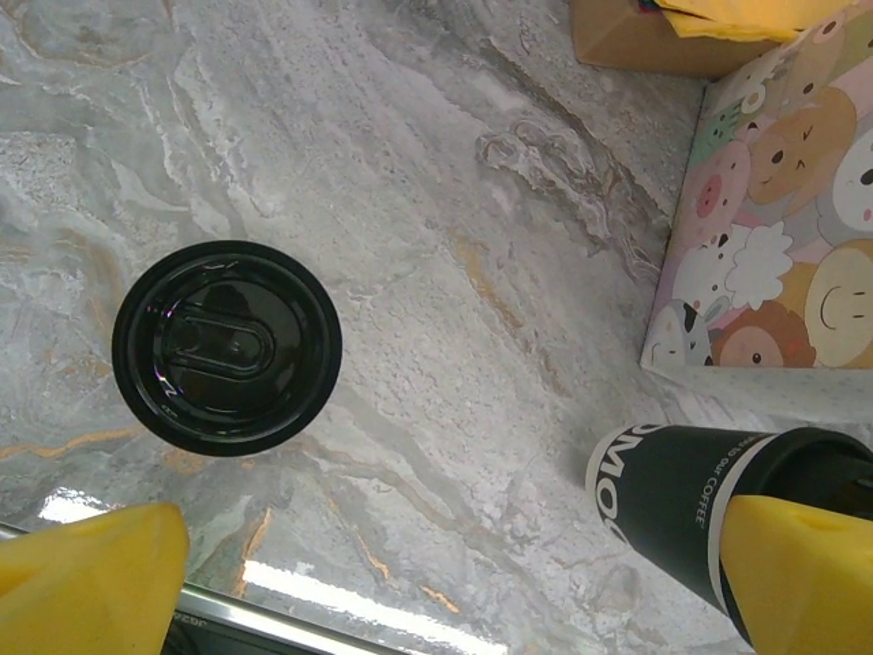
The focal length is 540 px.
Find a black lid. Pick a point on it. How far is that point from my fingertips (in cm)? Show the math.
Where the fingertips would meet: at (450, 529), depth ≈ 9.3 cm
Black lid: at (228, 337), depth ≈ 23.7 cm
Forward = object depth - fingertip depth = 23.7 - 9.3 = 14.4 cm
Right of the fingertips ≈ -9.7 cm
Down from the fingertips ≈ -3.1 cm
Total distance = √(forward² + right² + down²) = √(14.4² + (-9.7)² + (-3.1)²) = 17.6 cm
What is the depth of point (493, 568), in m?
0.30
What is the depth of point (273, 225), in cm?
27.1
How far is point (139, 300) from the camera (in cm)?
20.8
